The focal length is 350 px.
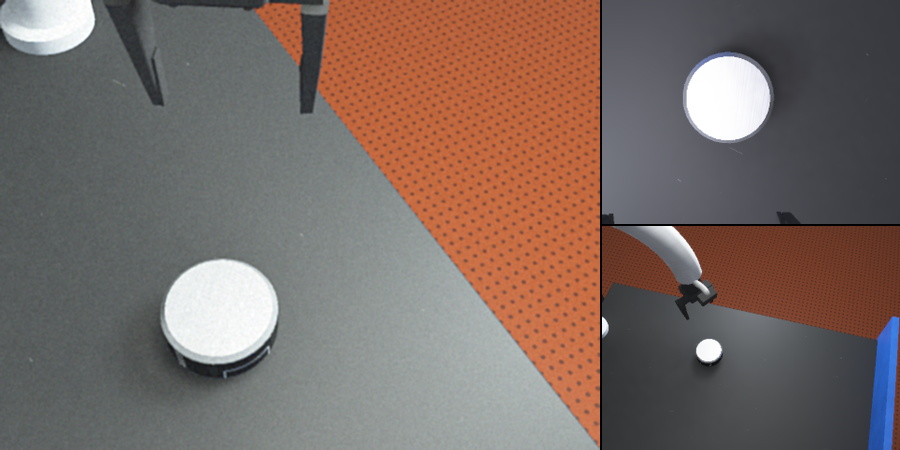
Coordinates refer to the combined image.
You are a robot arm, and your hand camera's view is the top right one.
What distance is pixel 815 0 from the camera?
349 mm

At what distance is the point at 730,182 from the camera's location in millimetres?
371

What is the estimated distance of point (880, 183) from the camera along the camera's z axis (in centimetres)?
38.2

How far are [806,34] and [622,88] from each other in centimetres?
19.2

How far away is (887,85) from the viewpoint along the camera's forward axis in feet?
1.202

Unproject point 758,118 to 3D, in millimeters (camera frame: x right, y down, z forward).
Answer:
(7, 6, 327)

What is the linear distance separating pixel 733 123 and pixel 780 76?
72 millimetres

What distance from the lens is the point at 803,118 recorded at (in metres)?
0.366

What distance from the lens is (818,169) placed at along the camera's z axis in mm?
375

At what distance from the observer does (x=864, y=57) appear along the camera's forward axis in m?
0.361

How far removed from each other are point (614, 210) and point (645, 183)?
0.154 feet

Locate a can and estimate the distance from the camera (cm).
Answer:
[728, 97], 32.2 cm

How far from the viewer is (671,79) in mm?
350

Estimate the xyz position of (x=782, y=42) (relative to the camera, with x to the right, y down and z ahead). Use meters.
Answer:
(0.030, -0.068, 0.353)
